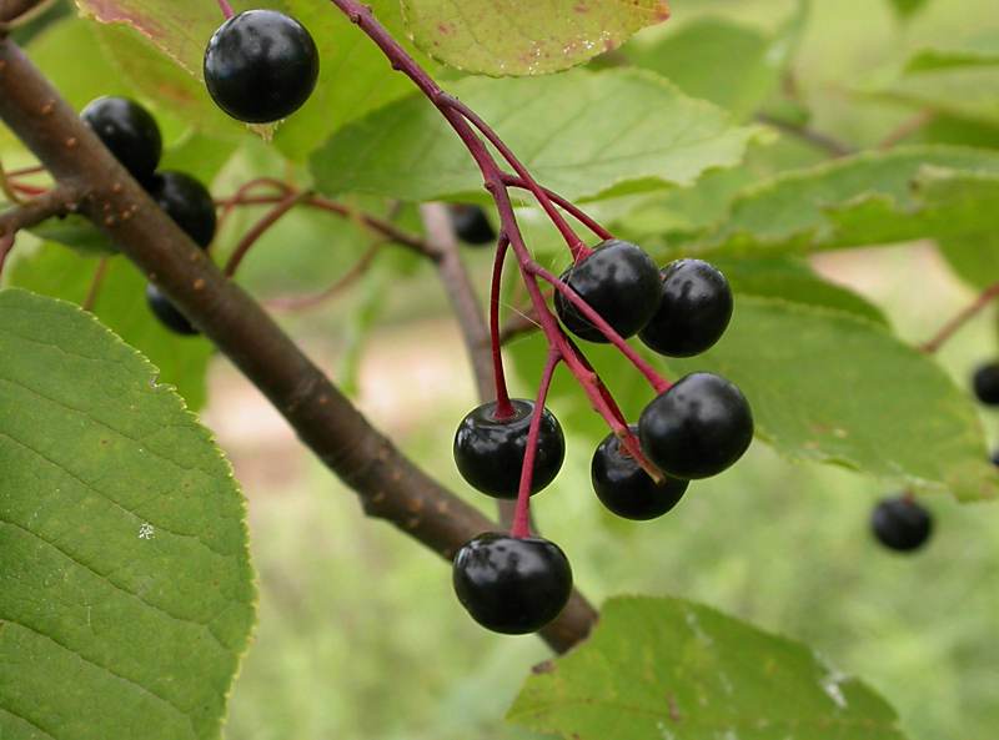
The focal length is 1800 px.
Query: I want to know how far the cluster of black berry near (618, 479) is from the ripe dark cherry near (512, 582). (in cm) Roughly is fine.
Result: My estimate is 1 centimeter.
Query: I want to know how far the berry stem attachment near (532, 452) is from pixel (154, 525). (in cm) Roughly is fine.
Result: My estimate is 3 centimeters.
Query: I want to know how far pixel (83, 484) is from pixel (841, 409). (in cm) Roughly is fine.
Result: My estimate is 9 centimeters.
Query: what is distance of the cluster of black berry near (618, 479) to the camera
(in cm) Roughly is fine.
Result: Roughly 13 centimeters from the viewpoint.
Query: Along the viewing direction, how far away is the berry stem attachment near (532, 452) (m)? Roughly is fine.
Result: It's 0.13 meters away.
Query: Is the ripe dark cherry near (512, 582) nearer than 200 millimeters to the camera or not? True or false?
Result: true
